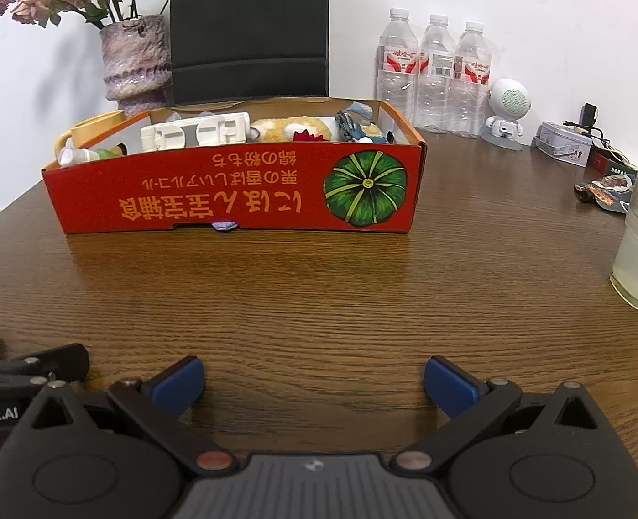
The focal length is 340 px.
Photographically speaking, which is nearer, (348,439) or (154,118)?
(348,439)

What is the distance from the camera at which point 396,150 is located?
0.22 m

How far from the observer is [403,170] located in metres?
0.23

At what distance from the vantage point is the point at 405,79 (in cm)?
51.2

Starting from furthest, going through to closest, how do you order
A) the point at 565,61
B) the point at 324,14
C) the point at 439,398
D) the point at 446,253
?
the point at 565,61 → the point at 324,14 → the point at 446,253 → the point at 439,398

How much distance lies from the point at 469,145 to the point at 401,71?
6.61 inches

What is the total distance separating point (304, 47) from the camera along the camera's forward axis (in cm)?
43.6

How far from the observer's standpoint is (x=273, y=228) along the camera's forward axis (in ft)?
0.85

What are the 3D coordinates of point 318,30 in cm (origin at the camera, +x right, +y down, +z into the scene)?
(0.0, -33.7, 41.8)

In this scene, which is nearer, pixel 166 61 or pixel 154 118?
pixel 154 118

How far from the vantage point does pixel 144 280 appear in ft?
0.69

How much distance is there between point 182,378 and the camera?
0.354 ft

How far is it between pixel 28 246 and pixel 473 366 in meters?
0.40

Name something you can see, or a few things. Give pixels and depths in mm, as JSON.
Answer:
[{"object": "yellow plush toy", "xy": [288, 128], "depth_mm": 323}]

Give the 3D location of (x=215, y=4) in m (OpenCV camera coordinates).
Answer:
(-0.157, -0.395, 0.396)

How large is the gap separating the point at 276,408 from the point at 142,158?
19.9 centimetres

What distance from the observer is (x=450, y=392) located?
4.14 inches

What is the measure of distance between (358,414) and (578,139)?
684 mm
